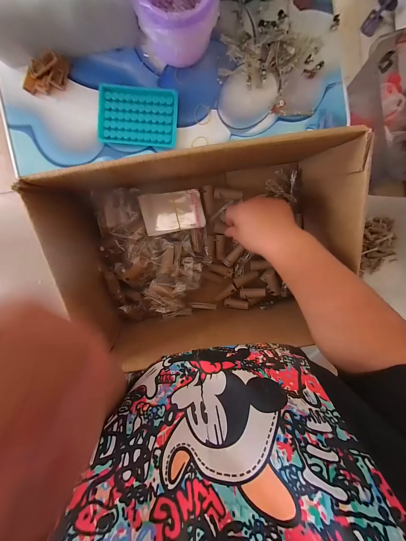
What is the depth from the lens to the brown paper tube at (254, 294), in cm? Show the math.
Edge pixels: (239, 293), (266, 292)
Actual size parallel to the image plane: about 5.4 cm
Size in pixels = sqrt((266 - 239)^2 + (293 - 292)^2) = 27 px
Focal length: about 200 px
Distance from the camera = focal length * actual size / size in pixels = 200 * 5.4 / 27 = 40.0 cm
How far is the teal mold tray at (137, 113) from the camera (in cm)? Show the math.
Edge pixels: (97, 117), (177, 117)
Actual size parallel to the image plane: about 13.8 cm
Size in pixels = 177 - 97 = 80 px
Distance from the camera = focal length * actual size / size in pixels = 200 * 13.8 / 80 = 34.5 cm
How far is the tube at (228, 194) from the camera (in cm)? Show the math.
Edge pixels: (213, 193), (242, 196)
Actual size parallel to the image plane: about 5.2 cm
Size in pixels = sqrt((242 - 213)^2 + (196 - 193)^2) = 29 px
Distance from the camera = focal length * actual size / size in pixels = 200 * 5.2 / 29 = 35.9 cm
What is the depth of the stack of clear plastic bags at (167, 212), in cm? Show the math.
Edge pixels: (142, 217), (202, 206)
Actual size parallel to the image plane: about 10.4 cm
Size in pixels = sqrt((202 - 142)^2 + (217 - 206)^2) = 61 px
Distance from the camera = focal length * actual size / size in pixels = 200 * 10.4 / 61 = 34.1 cm
